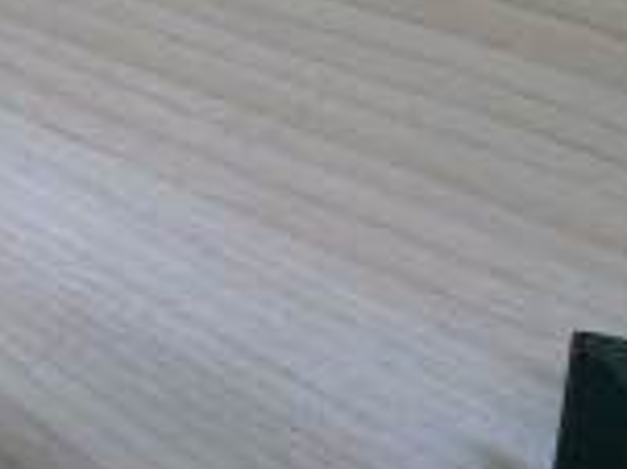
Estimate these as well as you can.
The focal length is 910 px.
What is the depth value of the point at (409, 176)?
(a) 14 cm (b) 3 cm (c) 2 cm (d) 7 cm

(a) 14 cm

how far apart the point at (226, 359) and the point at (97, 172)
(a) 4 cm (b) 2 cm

(a) 4 cm

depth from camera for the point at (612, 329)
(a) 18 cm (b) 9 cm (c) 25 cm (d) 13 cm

(d) 13 cm

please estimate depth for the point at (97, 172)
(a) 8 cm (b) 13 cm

(b) 13 cm

